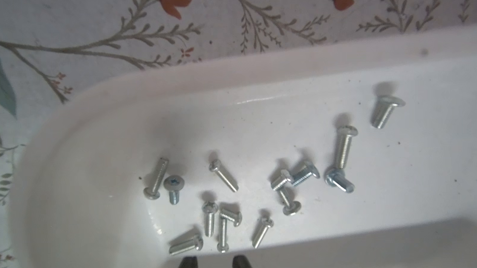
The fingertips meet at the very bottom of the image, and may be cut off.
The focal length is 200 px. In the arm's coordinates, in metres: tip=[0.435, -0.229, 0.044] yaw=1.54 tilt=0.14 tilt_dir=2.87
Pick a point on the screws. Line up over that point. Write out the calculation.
Screws: pixel (223, 175)
Going straight down, the gripper lands at: (217, 220)
Error right in the picture ≈ 0.004 m
Error up in the picture ≈ 0.028 m
Picture right, in the arm's axes = (cos(yaw), sin(yaw)) = (cos(1.54), sin(1.54)) = (0.031, 1.000)
Picture up, in the arm's axes = (-sin(yaw), cos(yaw)) = (-1.000, 0.031)
Move = error right · picture right + error up · picture up = 0.004 · (0.031, 1.000) + 0.028 · (-1.000, 0.031) = (-0.028, 0.005) m
Goal = tip + move = (0.435, -0.229) + (-0.028, 0.005) = (0.407, -0.224) m
Distance to move = √((-0.028)² + 0.005²) = 0.028 m
Lined up before the move (within 0.02 m)? 0.028 ≥ 0.02, so no
